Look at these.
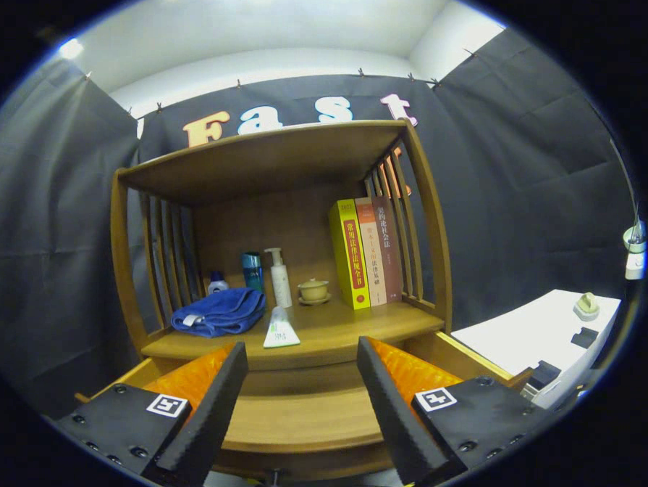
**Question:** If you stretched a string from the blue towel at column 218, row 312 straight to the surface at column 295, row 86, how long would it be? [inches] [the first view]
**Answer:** My estimate is 66.2 inches.

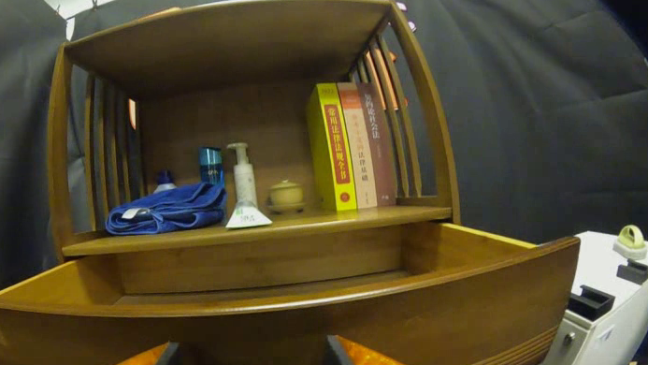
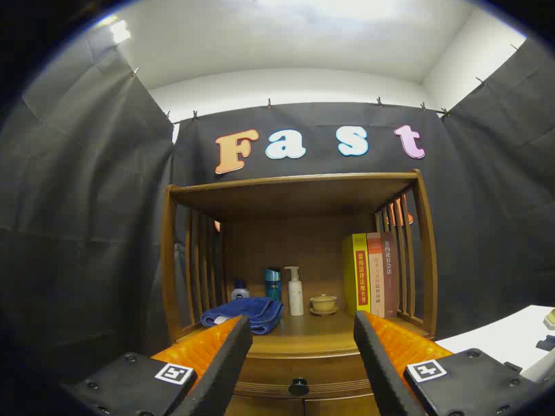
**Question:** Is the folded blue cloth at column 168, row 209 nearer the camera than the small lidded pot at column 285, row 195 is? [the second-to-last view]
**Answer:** Yes.

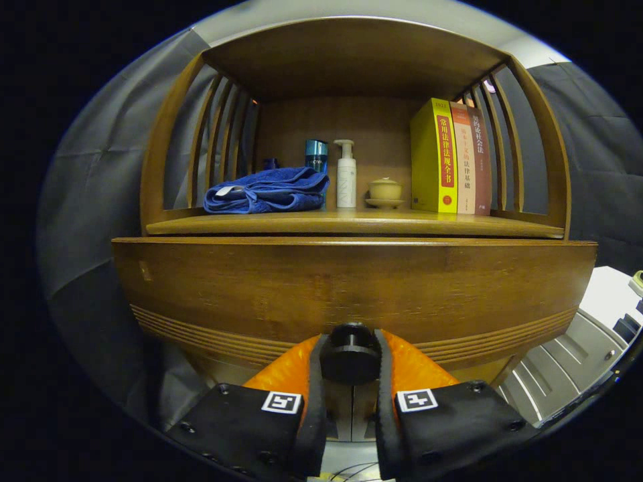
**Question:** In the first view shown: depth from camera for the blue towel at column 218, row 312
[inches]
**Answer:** Its depth is about 16.6 inches.

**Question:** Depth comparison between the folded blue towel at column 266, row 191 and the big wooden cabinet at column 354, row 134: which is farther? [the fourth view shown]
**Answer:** The big wooden cabinet is more distant.

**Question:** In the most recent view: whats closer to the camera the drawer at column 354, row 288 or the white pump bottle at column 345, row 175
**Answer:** The drawer is in front.

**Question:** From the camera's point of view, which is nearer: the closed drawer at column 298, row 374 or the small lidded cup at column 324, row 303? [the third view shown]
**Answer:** Looks like the closed drawer.

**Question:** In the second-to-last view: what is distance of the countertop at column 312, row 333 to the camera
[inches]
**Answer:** 18.5 inches, roughly.

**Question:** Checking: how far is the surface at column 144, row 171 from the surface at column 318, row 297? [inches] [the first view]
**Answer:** Close to 20.3 inches.

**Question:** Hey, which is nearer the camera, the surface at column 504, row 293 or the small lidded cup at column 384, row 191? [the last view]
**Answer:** the surface at column 504, row 293

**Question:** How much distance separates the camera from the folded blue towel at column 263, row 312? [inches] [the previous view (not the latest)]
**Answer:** Close to 20.4 inches.

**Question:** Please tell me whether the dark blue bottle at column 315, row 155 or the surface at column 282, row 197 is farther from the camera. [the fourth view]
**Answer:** The dark blue bottle at column 315, row 155 is more distant.

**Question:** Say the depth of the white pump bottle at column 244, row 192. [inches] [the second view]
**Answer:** Depth: 25.0 inches.

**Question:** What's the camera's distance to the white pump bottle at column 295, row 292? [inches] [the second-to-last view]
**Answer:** The white pump bottle at column 295, row 292 sits about 26.9 inches away.

